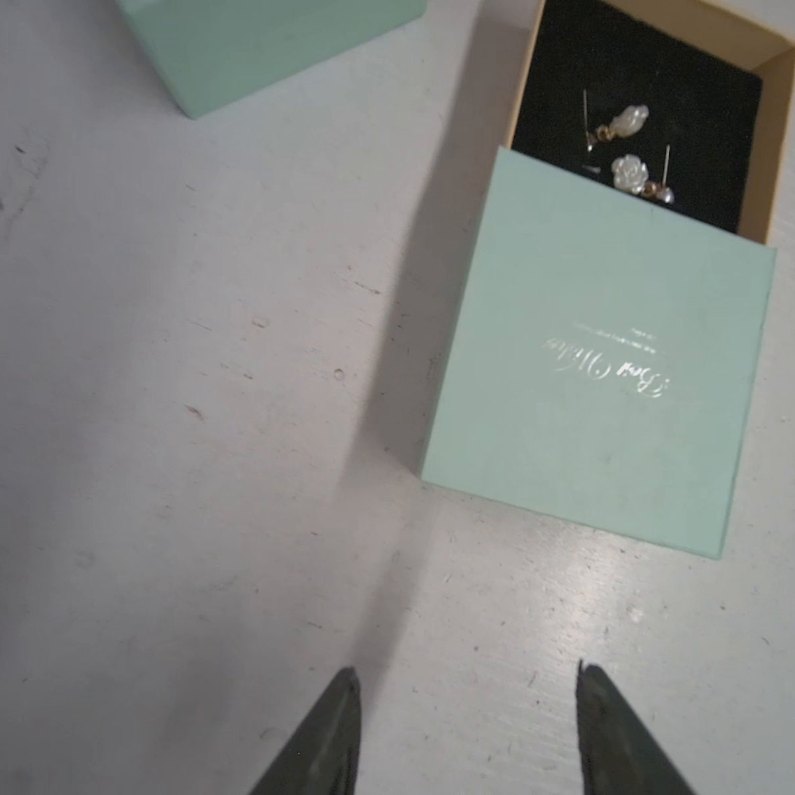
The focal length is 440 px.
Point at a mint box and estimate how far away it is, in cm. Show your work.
Position in the image: (598, 379)
Edges: (479, 224), (767, 294)
Size in pixels = √((767 - 479)² + (294 - 224)²) = 296 px
Actual size ≈ 9.1 cm
Distance from the camera = focal length × actual size / size in pixels = 440 × 9.1 / 296 = 13.5 cm
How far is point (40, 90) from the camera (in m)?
0.137
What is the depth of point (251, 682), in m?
0.140
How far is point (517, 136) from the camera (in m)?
0.152
